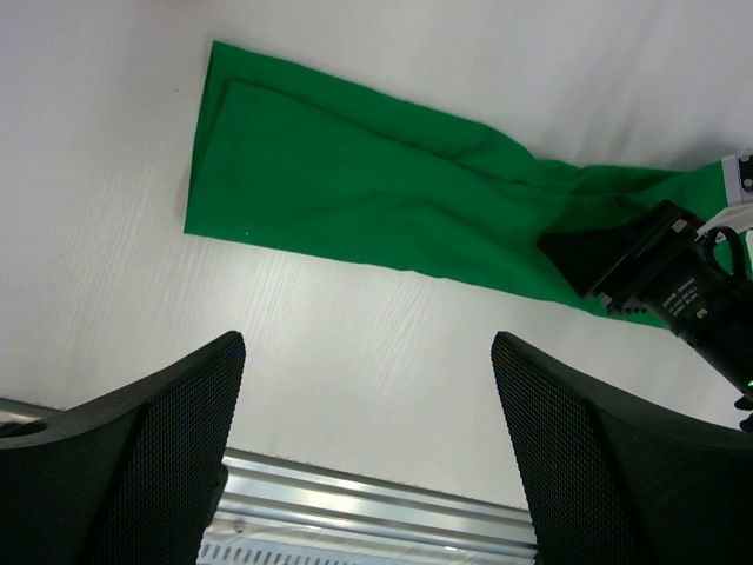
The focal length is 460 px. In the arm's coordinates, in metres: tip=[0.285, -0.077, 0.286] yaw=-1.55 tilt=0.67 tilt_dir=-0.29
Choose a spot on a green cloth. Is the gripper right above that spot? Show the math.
Green cloth: pixel (320, 165)
Where the gripper would land: (296, 232)
Gap right in the image ~ 0.021 m
Gap up in the image ~ 0.056 m
Image right, in the arm's axes = (cos(yaw), sin(yaw)) = (cos(-1.55), sin(-1.55)) = (0.021, -1.000)
Image up, in the arm's axes = (-sin(yaw), cos(yaw)) = (1.000, 0.021)
Move = gap right * image right + gap up * image up = 0.021 * (0.021, -1.000) + 0.056 * (1.000, 0.021) = (0.056, -0.020) m
Target = tip + move = (0.285, -0.077) + (0.056, -0.020) = (0.341, -0.097) m
Distance to move = sqrt(0.056**2 + (-0.020)**2) = 0.059 m
Lined up (within 0.02 m)? 0.059 >= 0.02, so no
